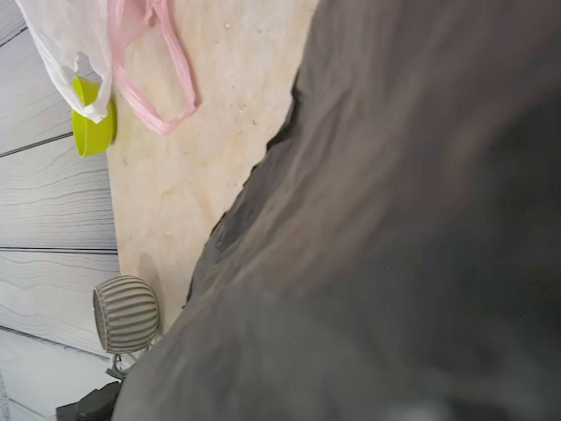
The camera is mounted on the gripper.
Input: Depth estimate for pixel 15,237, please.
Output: Its depth is about 55.8 cm.
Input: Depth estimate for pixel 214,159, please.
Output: Its depth is about 32.9 cm.
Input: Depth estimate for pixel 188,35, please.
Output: Its depth is about 34.9 cm.
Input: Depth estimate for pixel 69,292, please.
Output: Its depth is about 60.4 cm.
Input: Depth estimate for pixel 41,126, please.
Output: Its depth is about 59.5 cm.
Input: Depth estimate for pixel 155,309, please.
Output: Its depth is about 46.3 cm.
